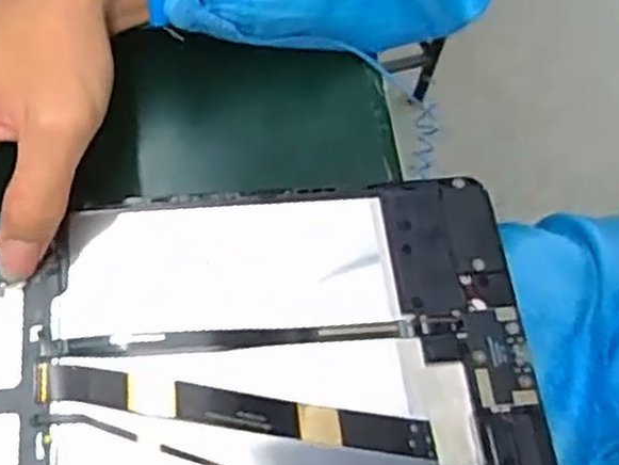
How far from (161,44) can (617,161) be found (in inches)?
44.36

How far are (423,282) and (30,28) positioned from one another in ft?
0.620

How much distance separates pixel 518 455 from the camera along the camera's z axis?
31.2 centimetres

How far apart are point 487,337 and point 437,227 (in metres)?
0.046

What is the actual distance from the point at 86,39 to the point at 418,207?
152mm

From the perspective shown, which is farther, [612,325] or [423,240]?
[612,325]

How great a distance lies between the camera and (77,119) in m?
0.279

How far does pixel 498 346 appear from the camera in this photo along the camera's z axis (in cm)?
32.3

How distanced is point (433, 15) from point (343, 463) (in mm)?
220

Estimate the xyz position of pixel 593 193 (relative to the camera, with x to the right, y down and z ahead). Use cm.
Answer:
(44.4, -6.9, 136.2)

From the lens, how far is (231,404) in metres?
0.299

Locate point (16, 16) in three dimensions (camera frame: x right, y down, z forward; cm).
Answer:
(-11.0, -8.2, 27.8)

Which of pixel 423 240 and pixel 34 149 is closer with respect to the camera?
pixel 34 149

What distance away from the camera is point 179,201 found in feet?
1.088

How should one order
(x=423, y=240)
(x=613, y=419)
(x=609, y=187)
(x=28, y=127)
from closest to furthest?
(x=28, y=127), (x=423, y=240), (x=613, y=419), (x=609, y=187)

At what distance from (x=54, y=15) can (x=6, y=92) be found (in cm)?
3.5

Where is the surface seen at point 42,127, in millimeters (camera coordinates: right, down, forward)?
(-99, -39, 277)

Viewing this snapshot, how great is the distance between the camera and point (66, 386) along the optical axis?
0.972 ft

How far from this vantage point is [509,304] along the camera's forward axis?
1.083ft

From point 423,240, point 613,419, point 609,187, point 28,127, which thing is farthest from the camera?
point 609,187

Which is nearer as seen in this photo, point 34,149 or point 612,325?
point 34,149

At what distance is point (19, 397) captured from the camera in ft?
0.961

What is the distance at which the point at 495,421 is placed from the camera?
31.5cm
